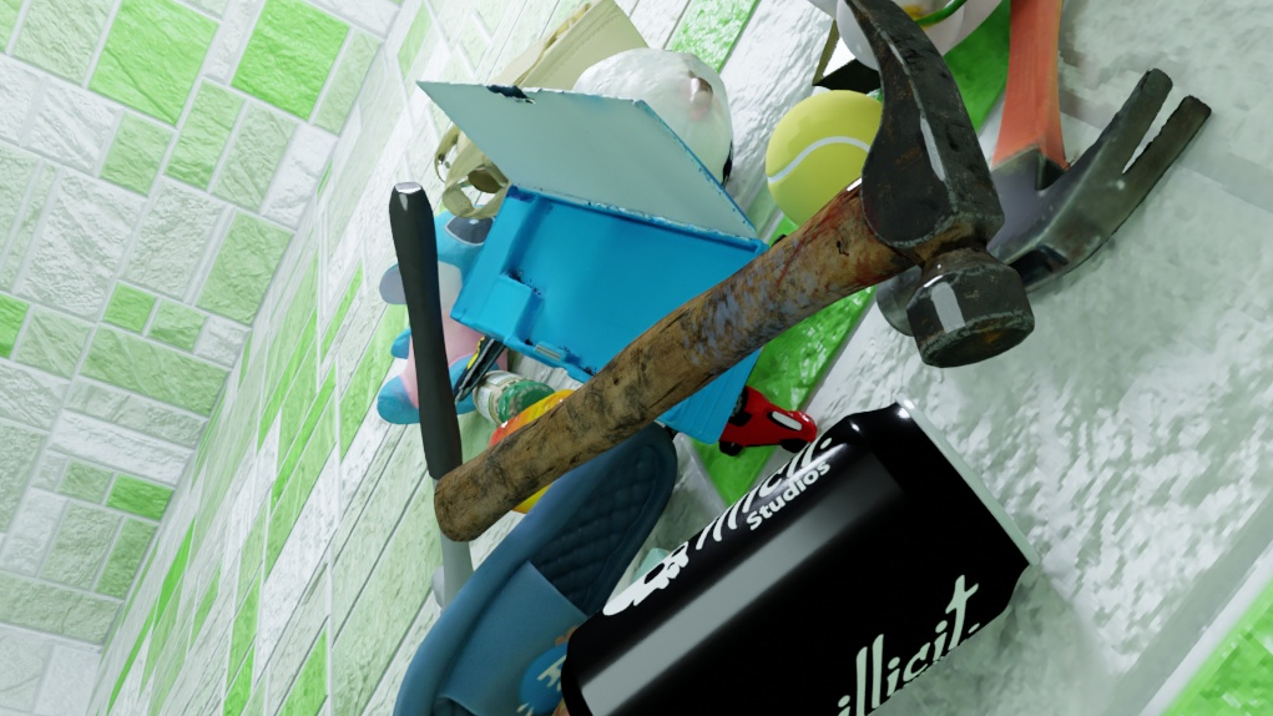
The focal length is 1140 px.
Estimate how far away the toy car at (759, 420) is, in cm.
53.9
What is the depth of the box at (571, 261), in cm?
55.8
